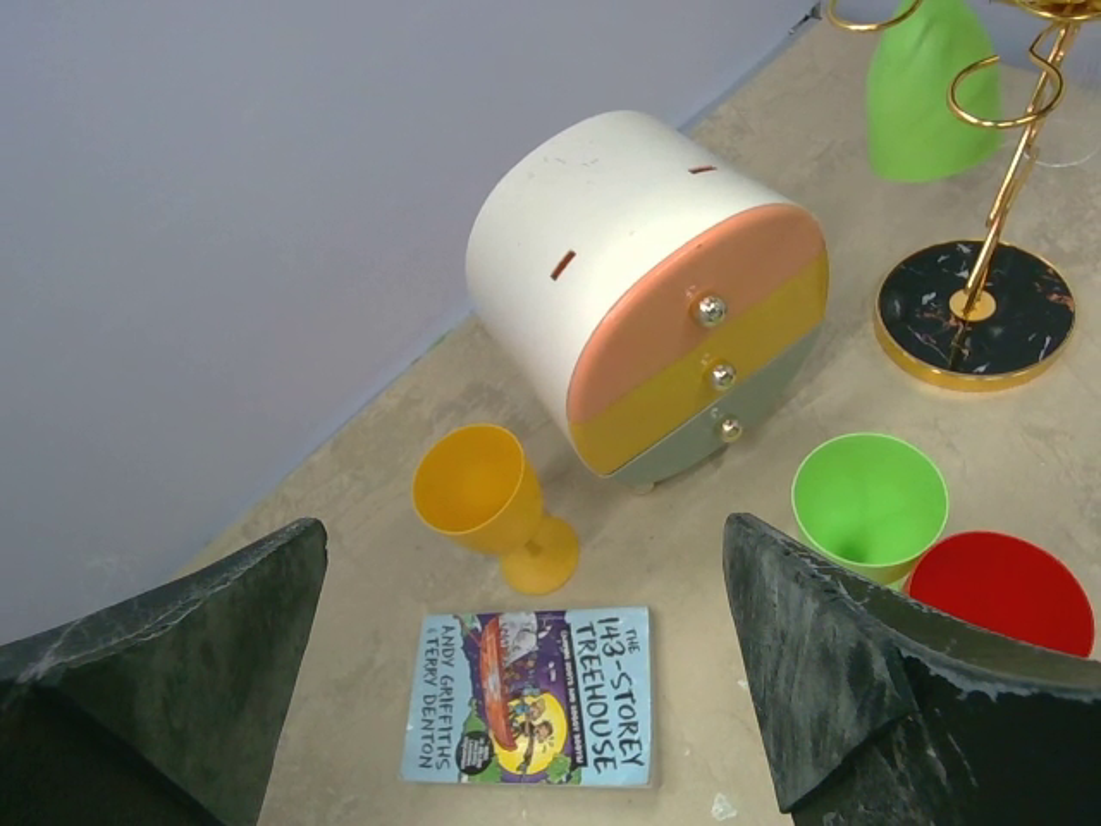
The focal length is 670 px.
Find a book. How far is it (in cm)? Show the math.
Pixel: (525, 696)
Edge pixels: (412, 696), (651, 696)
Size in pixels = 651 − 412 = 239 px
Real size ≈ 19.7 cm
Distance = focal length × real size / size in pixels = 670 × 19.7 / 239 = 55.2 cm
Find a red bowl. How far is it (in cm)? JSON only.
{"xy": [1000, 584], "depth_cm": 36.5}
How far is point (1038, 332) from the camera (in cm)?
55.4
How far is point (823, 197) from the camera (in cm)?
71.8
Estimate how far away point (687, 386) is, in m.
0.484
